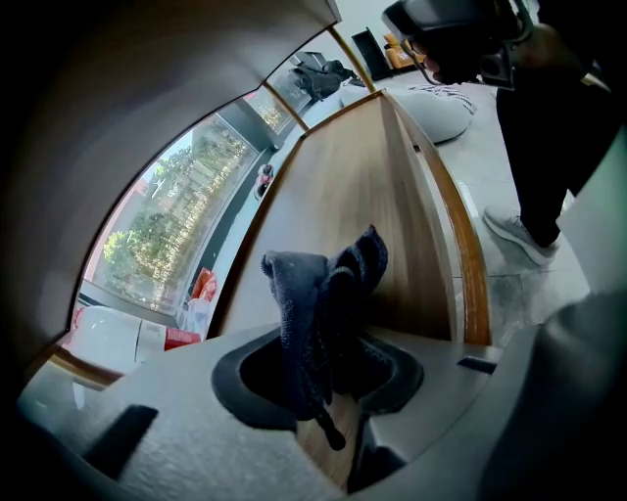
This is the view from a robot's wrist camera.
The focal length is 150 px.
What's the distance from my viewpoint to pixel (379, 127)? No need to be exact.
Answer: 0.22 meters
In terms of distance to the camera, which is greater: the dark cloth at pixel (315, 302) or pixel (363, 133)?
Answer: Pixel (363, 133)
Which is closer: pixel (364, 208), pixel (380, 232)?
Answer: Pixel (380, 232)
